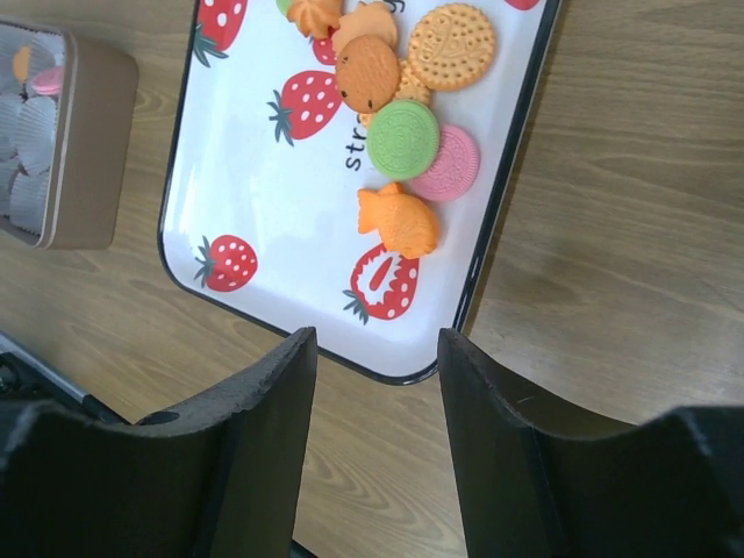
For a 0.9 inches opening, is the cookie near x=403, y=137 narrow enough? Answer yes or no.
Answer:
no
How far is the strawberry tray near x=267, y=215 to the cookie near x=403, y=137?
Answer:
roughly 5.0 inches
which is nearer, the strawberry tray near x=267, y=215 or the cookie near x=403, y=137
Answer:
the cookie
